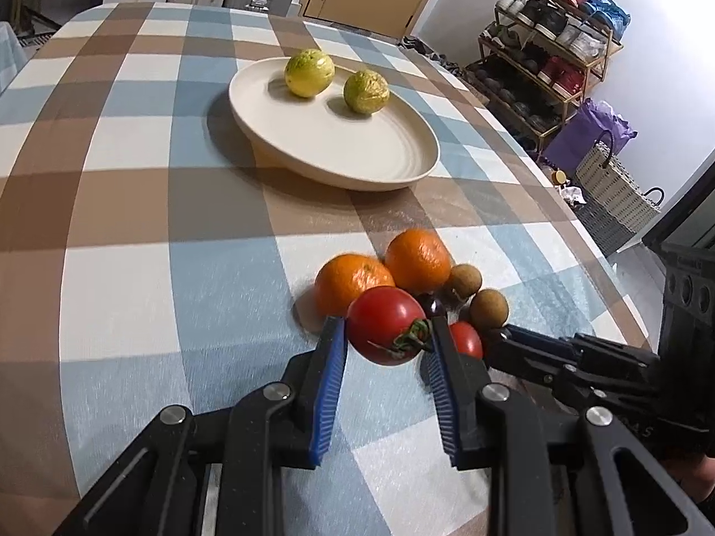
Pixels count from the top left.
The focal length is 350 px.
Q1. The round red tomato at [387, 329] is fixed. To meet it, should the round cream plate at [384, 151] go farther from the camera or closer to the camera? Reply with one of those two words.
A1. closer

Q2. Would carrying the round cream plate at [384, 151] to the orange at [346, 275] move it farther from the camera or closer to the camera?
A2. closer

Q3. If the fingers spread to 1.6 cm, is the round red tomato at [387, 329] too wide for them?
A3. Yes.

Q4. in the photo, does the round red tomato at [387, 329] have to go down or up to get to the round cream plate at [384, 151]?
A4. up

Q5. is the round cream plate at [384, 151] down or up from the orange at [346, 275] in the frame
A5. up

